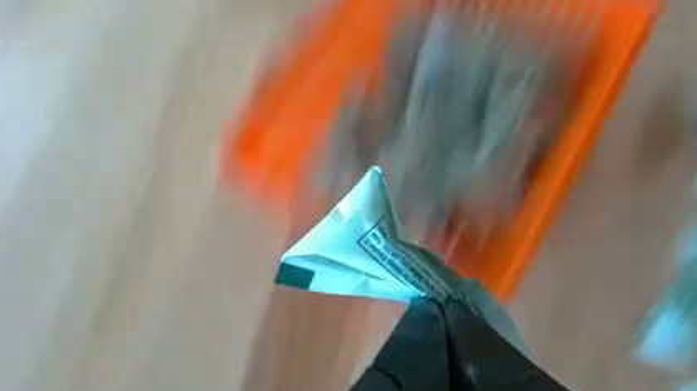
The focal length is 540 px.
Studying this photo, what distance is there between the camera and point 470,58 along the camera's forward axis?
0.827 ft

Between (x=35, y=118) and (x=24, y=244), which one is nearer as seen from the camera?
(x=24, y=244)

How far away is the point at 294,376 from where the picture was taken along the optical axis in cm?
21.8

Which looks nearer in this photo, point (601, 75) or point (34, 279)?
point (601, 75)

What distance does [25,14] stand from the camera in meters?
0.301

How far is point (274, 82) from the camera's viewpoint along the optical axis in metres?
0.207

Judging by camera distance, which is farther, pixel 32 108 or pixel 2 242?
pixel 32 108

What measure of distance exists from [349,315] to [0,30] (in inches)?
9.26

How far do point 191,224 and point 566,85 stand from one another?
0.181 metres

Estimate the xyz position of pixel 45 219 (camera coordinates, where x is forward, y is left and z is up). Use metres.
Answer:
(0.255, 0.137, -0.012)

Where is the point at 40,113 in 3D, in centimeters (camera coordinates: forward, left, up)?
(27.7, 14.8, 3.9)

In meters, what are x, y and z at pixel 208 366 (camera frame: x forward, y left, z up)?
(0.223, 0.058, -0.071)

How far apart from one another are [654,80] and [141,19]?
0.259 m

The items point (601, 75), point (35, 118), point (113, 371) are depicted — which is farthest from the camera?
point (35, 118)

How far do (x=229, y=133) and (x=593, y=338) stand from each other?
187 mm

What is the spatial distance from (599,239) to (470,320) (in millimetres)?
160

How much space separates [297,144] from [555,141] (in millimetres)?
110

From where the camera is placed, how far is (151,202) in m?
0.254

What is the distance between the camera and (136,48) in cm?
28.7

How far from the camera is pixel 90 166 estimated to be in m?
0.263

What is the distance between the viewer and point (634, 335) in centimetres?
20.9

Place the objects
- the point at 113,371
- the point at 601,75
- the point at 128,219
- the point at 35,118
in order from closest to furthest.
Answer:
the point at 601,75 < the point at 113,371 < the point at 128,219 < the point at 35,118

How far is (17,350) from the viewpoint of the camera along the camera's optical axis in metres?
0.234
